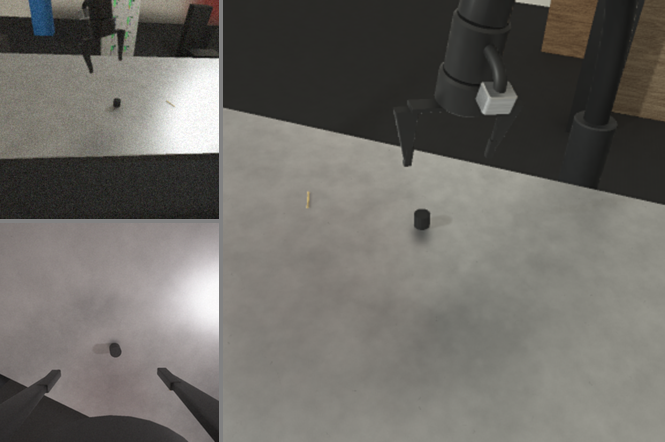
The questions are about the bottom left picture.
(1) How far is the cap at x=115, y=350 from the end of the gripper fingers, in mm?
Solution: 116 mm
